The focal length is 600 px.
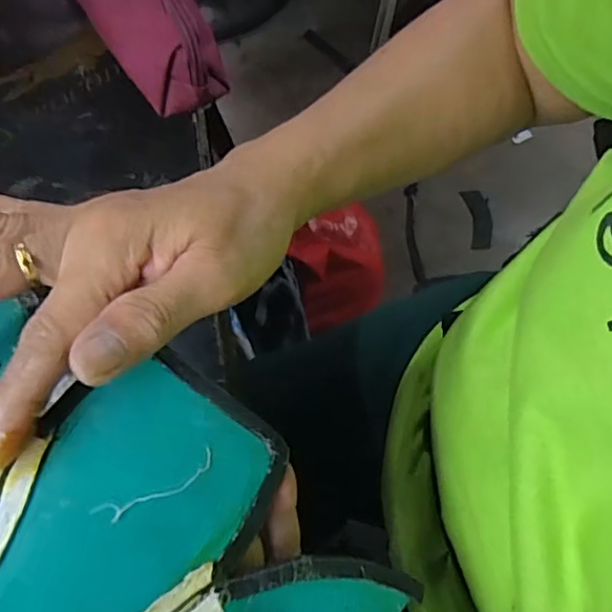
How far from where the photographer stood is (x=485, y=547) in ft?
0.977

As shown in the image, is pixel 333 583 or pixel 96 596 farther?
pixel 333 583

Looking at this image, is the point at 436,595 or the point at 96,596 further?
the point at 436,595

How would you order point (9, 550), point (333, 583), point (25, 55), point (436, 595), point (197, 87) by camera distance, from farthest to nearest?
point (25, 55) > point (197, 87) > point (436, 595) > point (333, 583) > point (9, 550)

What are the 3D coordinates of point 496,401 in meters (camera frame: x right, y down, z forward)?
(0.095, 0.047, 0.303)

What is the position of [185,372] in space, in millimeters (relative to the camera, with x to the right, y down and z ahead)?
(-47, 25, 237)

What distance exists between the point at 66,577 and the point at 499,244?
1.132 metres

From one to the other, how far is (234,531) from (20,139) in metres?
0.350

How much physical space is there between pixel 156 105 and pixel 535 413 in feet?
1.113

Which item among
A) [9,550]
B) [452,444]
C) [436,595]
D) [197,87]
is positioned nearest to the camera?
[9,550]

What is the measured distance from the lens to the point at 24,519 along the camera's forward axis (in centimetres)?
20.8

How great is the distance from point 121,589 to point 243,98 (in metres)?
1.277

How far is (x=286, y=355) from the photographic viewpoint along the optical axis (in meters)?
0.645

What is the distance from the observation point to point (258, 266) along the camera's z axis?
0.756 ft

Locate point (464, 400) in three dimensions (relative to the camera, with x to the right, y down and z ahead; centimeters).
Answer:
(8.4, 5.0, 32.1)

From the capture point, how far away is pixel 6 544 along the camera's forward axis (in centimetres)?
20.4

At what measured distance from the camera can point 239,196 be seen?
0.765 ft

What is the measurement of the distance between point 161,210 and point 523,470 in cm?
18.0

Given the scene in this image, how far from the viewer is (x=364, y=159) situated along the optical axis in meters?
0.286

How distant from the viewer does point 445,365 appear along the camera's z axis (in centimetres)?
34.6

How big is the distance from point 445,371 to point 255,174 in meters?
0.166

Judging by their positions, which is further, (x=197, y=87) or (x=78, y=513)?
(x=197, y=87)

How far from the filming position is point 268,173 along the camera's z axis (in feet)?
0.825
